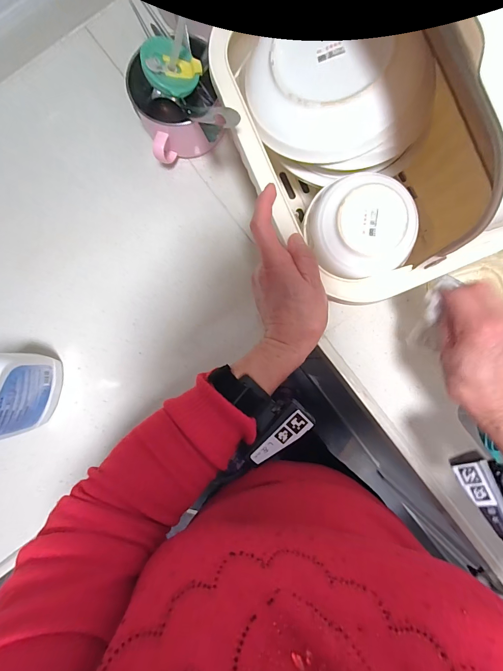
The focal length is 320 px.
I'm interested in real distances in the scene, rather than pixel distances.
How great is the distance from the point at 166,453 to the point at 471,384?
27.2 centimetres

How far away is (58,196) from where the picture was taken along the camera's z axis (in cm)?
46.7

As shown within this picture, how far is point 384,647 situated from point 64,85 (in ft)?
2.316

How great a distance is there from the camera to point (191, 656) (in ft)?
0.465

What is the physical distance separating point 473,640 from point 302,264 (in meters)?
0.261

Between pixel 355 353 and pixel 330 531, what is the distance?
0.253m

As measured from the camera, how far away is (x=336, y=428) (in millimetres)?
1188

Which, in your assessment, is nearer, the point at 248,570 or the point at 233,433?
the point at 248,570

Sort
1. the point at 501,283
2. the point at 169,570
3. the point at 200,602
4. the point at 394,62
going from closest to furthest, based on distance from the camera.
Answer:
1. the point at 200,602
2. the point at 169,570
3. the point at 394,62
4. the point at 501,283

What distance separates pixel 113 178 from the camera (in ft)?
1.546

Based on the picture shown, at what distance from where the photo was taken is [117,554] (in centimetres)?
20.8

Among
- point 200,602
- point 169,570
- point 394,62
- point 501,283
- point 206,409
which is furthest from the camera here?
point 501,283

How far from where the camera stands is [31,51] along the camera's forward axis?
1.565ft

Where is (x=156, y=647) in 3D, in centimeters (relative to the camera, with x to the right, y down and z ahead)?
(-4.5, 14.6, 14.8)

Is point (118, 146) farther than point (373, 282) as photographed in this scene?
Yes

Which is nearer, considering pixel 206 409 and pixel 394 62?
pixel 206 409

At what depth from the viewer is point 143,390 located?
0.443 meters

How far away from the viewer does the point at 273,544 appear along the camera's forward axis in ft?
0.670

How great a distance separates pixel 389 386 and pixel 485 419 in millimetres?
151

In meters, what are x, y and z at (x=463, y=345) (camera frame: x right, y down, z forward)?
(0.193, 0.009, 0.290)

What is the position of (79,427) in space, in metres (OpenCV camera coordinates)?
(-0.236, 0.127, 0.437)

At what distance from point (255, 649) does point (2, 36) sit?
73.2 centimetres

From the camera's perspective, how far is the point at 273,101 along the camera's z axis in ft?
1.007
